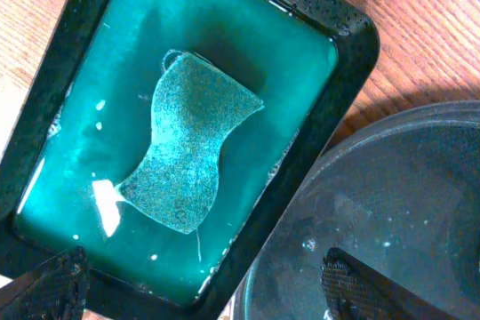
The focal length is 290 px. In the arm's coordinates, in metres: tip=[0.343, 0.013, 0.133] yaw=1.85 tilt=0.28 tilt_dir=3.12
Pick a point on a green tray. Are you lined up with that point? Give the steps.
Green tray: at (35, 152)
Where the gripper would land: (190, 169)
Offset right in the picture: about -0.116 m
Offset up in the picture: about 0.016 m
Picture right, in the arm's axes = (cos(yaw), sin(yaw)) = (cos(1.85), sin(1.85)) = (-0.276, 0.961)
Picture up, in the arm's axes = (-sin(yaw), cos(yaw)) = (-0.961, -0.276)
Move = offset right * picture right + offset up * picture up = -0.116 * (-0.276, 0.961) + 0.016 * (-0.961, -0.276) = (0.017, -0.116) m
Target = tip + move = (0.343, 0.013) + (0.017, -0.116) = (0.360, -0.103) m
Length of the move = sqrt(0.017^2 + (-0.116)^2) = 0.117 m
Lined up (within 0.02 m)? 0.117 >= 0.02, so no
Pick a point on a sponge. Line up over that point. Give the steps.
Sponge: at (186, 152)
Where the gripper would land: (190, 169)
Offset right in the picture: about -0.004 m
Offset up in the picture: about 0.015 m
Picture right, in the arm's axes = (cos(yaw), sin(yaw)) = (cos(1.85), sin(1.85)) = (-0.276, 0.961)
Picture up, in the arm's axes = (-sin(yaw), cos(yaw)) = (-0.961, -0.276)
Move = offset right * picture right + offset up * picture up = -0.004 * (-0.276, 0.961) + 0.015 * (-0.961, -0.276) = (-0.013, -0.008) m
Target = tip + move = (0.343, 0.013) + (-0.013, -0.008) = (0.330, 0.005) m
Length of the move = sqrt((-0.013)^2 + (-0.008)^2) = 0.015 m
Lined up already (within 0.02 m)? 0.015 < 0.02, so yes
